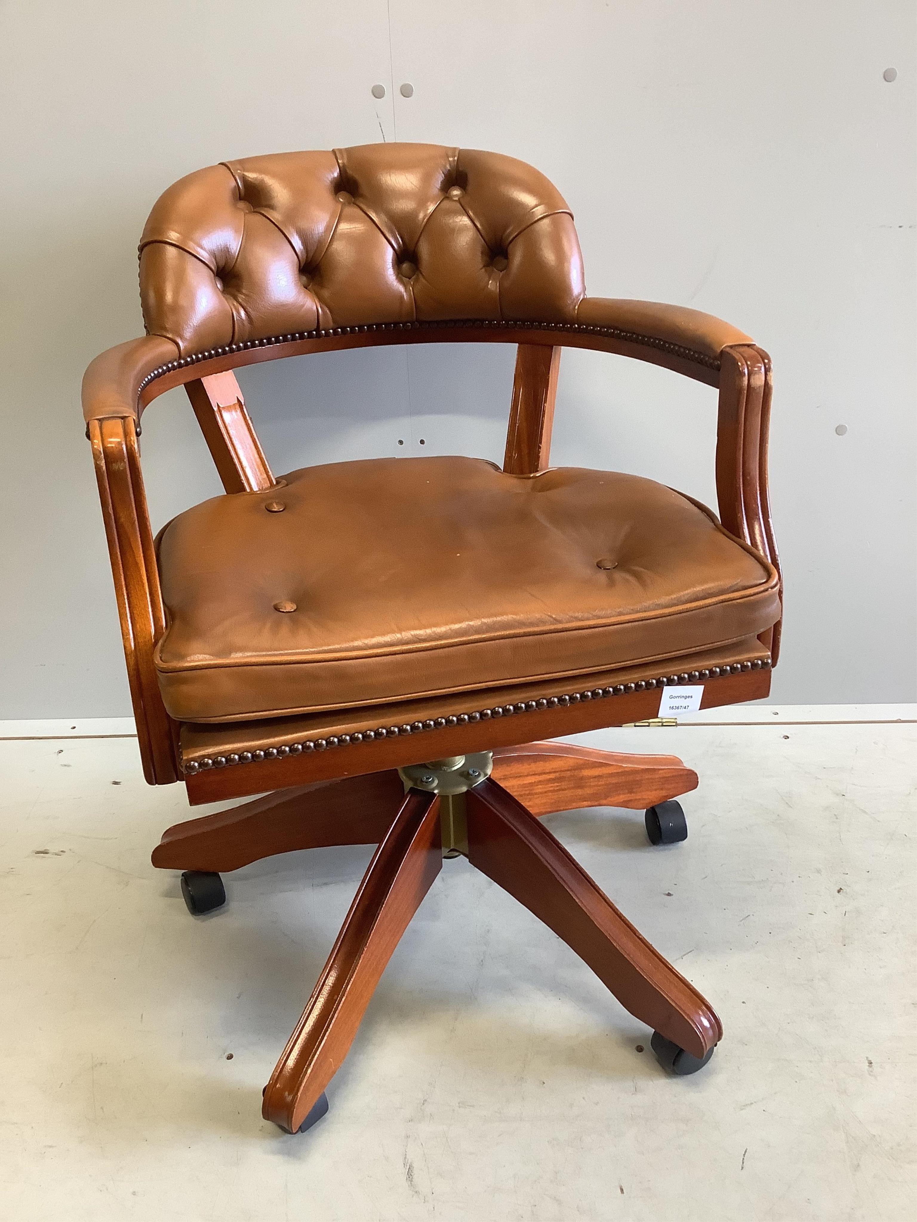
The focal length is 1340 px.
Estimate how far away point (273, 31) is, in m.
1.393
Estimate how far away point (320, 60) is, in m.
1.405
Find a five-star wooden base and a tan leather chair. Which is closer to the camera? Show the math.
Five-star wooden base: at (417, 870), depth: about 120.4 cm
Tan leather chair: at (421, 569), depth: about 106.0 cm
Compare the depths: 106.0 < 120.4
Closer to the camera: tan leather chair
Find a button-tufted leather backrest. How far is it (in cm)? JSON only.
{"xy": [357, 243], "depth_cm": 131.8}
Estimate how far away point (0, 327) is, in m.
1.514
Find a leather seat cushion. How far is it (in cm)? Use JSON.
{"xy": [439, 584], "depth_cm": 103.5}
